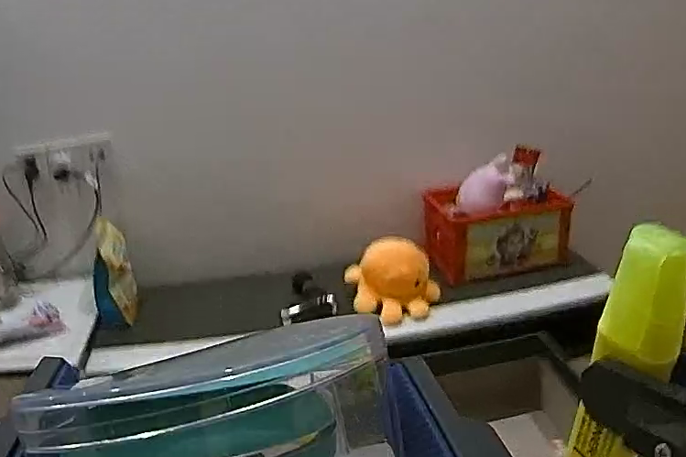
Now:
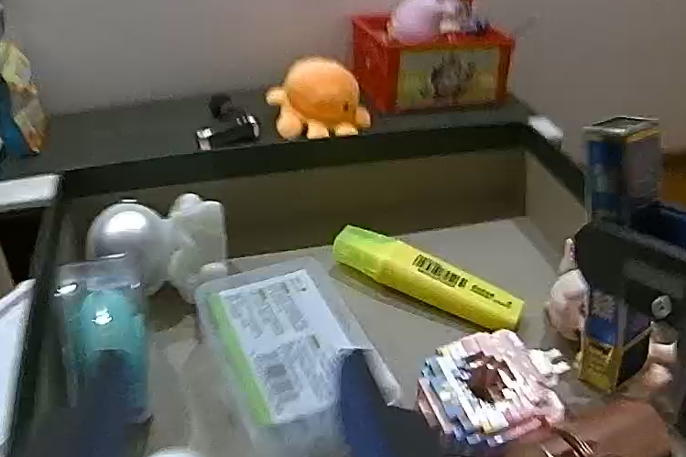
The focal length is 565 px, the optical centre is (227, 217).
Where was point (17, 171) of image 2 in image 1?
[112, 340]
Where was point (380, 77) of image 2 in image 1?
[449, 248]
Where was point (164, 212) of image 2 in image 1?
hidden
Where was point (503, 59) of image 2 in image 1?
[563, 221]
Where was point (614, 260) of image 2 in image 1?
moved
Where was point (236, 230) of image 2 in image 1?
hidden
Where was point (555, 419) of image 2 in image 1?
out of view
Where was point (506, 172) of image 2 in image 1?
[524, 377]
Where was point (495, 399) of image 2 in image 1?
out of view
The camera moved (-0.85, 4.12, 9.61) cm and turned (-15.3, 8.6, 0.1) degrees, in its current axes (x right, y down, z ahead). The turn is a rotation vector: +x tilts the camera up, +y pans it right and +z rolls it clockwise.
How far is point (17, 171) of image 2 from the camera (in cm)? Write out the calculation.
In image 1: (112, 340)
Lens distortion: too large to triangulate
Estimated depth ≈ 103.1 cm
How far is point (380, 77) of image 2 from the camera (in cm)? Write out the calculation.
In image 1: (449, 248)
Lens distortion: too large to triangulate
Estimated depth ≈ 112.7 cm
